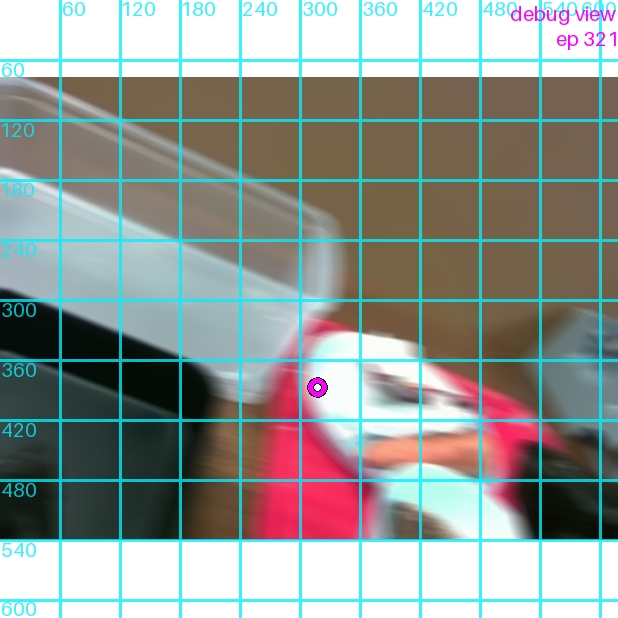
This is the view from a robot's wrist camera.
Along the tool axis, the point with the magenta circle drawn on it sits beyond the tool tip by 226 millimetres.
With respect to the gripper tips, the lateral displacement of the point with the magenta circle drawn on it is 23 millimetres to the right.
